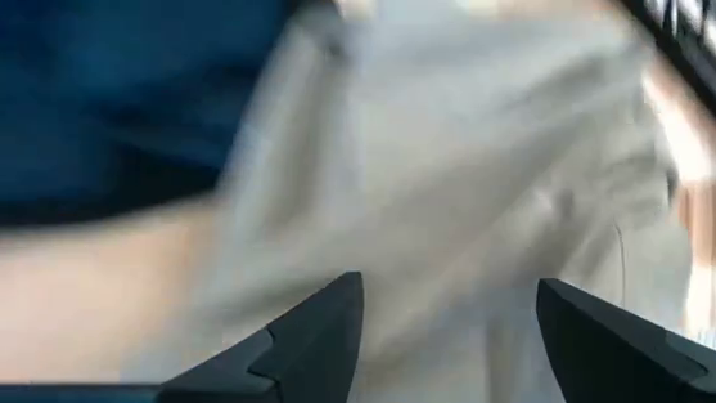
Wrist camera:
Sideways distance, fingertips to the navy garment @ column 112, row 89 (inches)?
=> left 4.0 inches
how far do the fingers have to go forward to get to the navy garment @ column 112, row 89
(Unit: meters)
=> 0.038 meters
